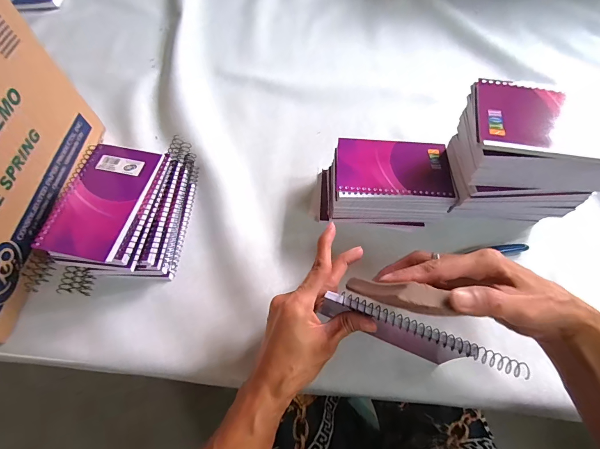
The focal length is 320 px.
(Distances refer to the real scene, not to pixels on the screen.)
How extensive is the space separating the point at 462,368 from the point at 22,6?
35.71 inches

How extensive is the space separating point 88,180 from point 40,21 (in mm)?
464

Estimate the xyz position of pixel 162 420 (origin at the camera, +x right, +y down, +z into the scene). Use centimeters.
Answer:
(-45.6, 65.3, 106.1)

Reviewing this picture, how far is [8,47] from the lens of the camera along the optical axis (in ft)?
1.050

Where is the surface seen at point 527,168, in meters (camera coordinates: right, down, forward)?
(0.210, -0.052, 0.294)

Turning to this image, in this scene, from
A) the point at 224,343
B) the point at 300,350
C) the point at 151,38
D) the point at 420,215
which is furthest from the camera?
the point at 151,38

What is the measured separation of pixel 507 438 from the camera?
544 millimetres

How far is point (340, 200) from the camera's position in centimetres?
36.1

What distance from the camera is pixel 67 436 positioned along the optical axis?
103.1 cm

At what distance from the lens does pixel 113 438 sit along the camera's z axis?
3.364 feet

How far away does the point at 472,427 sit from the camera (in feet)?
1.532

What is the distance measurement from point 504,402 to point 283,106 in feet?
1.514

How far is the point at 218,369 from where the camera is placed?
12.91 inches

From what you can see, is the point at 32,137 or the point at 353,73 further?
the point at 353,73

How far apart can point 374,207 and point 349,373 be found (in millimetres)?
181

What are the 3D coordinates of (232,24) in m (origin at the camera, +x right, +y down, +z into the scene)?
(-0.124, -0.370, 0.591)

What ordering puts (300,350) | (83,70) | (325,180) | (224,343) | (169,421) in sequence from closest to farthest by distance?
(300,350) < (224,343) < (325,180) < (83,70) < (169,421)

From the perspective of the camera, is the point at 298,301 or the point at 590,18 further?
the point at 590,18

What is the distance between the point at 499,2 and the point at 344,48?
335mm

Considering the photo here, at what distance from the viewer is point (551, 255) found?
42.8cm

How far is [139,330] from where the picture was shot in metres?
0.344

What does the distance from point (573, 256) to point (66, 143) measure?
26.15 inches

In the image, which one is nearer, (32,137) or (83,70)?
(32,137)
